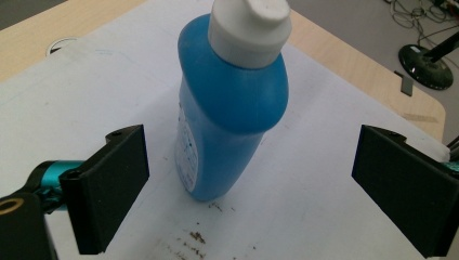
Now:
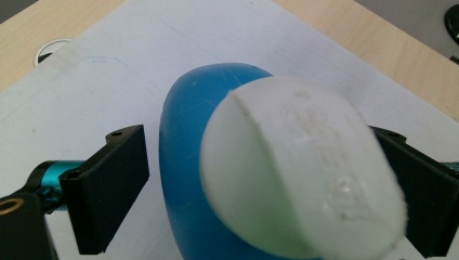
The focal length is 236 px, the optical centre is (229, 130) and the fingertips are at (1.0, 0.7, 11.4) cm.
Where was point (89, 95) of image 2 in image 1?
[96, 79]
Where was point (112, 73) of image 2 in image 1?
[116, 63]
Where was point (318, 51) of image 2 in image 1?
[288, 57]
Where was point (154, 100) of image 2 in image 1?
[152, 85]
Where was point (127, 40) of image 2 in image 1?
[130, 39]
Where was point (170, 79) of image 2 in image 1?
[166, 71]
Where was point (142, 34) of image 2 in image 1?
[143, 35]
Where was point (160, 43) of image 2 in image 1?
[158, 43]
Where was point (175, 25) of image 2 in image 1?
[171, 31]
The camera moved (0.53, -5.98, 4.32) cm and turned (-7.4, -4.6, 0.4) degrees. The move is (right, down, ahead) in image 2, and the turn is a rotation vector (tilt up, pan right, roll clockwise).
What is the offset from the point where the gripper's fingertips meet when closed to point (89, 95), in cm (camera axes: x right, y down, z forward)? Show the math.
Match in image 1: (96, 79)
Lens distortion: small
Without the rotation = (96, 79) rotated by (7.4, 4.6, -0.4) degrees = (115, 50)
Parallax in y = 50 - 95 = -45 px
Pixels from centre = 50 - 130 = -80 px
Depth = (focal length * move down - pixels from centre * move ahead) / parallax = (236 * (-5.98) - (-80) * 4.32) / (-45) = (-1411.28 - (-345.6)) / (-45) = -1065.68 / (-45) = 23.7 cm
Right of the camera ≈ -14.3 cm
Down from the camera ≈ -3.5 cm
Offset = (right, down, depth) - fingertips = (-14.3, -3.5, 23.7) - (1.0, 0.7, 11.4) = (-15.3, -4.2, 12.3) cm
Between the fingers? no
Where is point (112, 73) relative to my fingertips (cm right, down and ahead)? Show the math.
Match in image 1: (116, 63)
Lens distortion: small
Without the rotation = (116, 63) rotated by (7.4, 4.6, -0.4) degrees = (133, 32)
Parallax in y = 32 - 73 = -41 px
Pixels from centre = 32 - 130 = -98 px
Depth = (focal length * move down - pixels from centre * move ahead) / parallax = (236 * (-5.98) - (-98) * 4.32) / (-41) = (-1411.28 - (-423.36)) / (-41) = -987.92 / (-41) = 24.1 cm
Right of the camera ≈ -12.1 cm
Down from the camera ≈ -5.9 cm
Offset = (right, down, depth) - fingertips = (-12.1, -5.9, 24.1) - (1.0, 0.7, 11.4) = (-13.1, -6.6, 12.7) cm
Between the fingers? no
